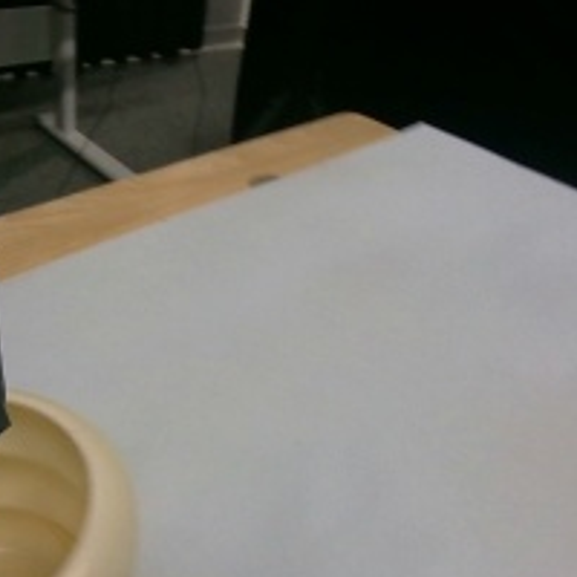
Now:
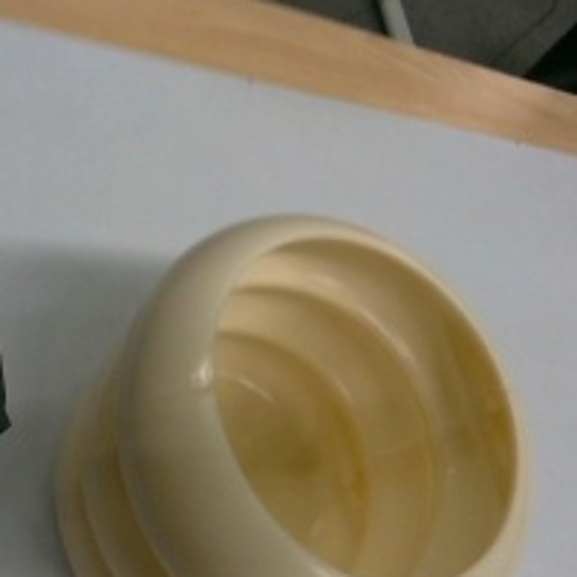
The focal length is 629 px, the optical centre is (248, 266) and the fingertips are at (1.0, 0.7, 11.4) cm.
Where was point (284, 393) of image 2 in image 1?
[21, 540]
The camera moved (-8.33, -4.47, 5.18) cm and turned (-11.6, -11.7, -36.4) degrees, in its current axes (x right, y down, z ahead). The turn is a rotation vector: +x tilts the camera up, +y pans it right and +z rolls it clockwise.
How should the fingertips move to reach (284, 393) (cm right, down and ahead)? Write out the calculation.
In image 1: (21, 540)
Lens distortion: small
With the camera's turn undone = (21, 540) rotated by (11.6, 11.7, 36.4) degrees = (90, 266)
Parallax in x = 90 − 284 = -194 px
Pixels from centre = 90 − 248 = -158 px
Depth = (focal length × move right − pixels from centre × move ahead) / parallax = (629 × (-8.33) − (-158) × 5.18) / (-194) = (-5239.57 − (-818.44)) / (-194) = -4421.13 / (-194) = 22.8 cm
Right of the camera = (x − centre x) × depth / focal length = (284 − 248) × 22.8 / 629 = 1.3 cm
Down from the camera = (y − centre y) × depth / focal length = (393 − 266) × 22.8 / 629 = 4.6 cm
Offset = (right, down, depth) − fingertips = (1.3, 4.6, 22.8) − (1.0, 0.7, 11.4) = (0.3, 3.9, 11.4) cm
Between the fingers? no
